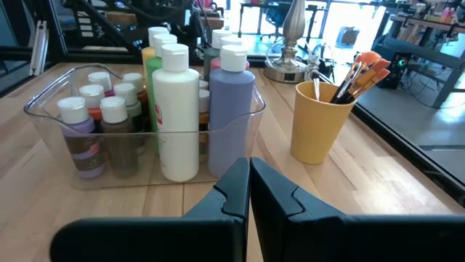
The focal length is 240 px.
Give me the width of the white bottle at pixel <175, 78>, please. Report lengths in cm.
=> I'd estimate 4.4 centimeters.
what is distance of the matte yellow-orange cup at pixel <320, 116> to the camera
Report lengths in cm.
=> Close to 30.2 centimeters.
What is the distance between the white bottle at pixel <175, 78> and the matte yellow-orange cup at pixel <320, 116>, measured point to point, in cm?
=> That's roughly 18.7 centimeters.
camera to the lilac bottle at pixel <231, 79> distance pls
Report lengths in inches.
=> 9.6 inches.
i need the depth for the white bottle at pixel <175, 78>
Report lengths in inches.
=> It's about 9.0 inches away.
